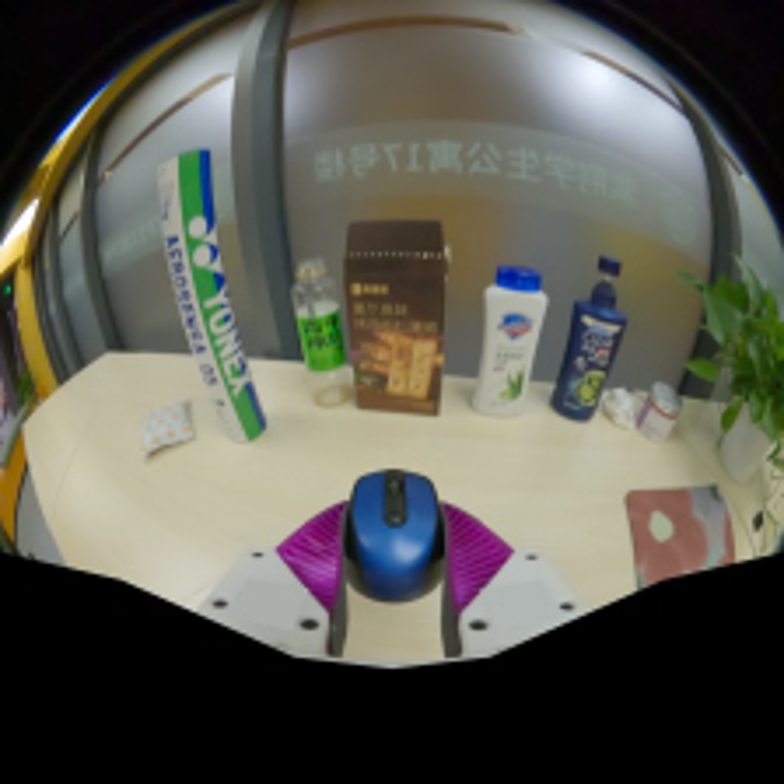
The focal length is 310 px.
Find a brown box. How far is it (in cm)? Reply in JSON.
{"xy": [397, 271], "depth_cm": 31.9}
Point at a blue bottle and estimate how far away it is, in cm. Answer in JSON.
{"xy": [596, 327], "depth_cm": 31.4}
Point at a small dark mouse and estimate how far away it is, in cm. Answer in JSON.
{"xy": [393, 547], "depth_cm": 11.1}
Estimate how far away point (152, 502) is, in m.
0.30
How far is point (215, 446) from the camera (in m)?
0.39
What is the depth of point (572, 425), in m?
0.39
